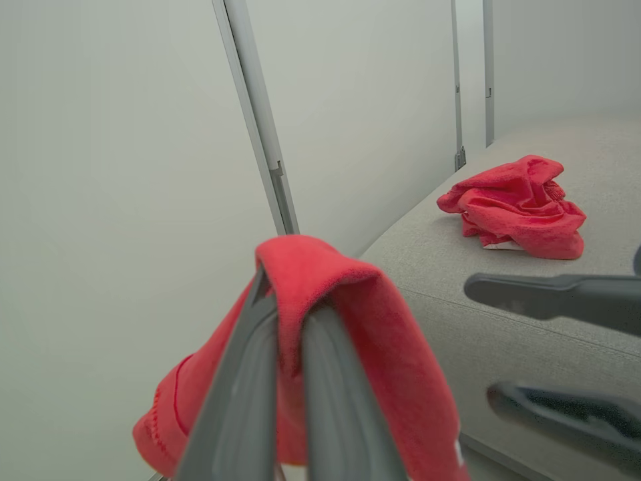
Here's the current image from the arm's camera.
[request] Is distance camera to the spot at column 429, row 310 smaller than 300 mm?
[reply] nope
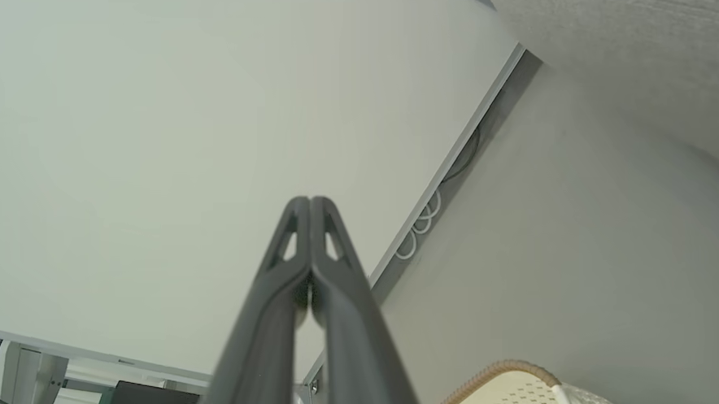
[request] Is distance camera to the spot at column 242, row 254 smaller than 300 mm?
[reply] nope
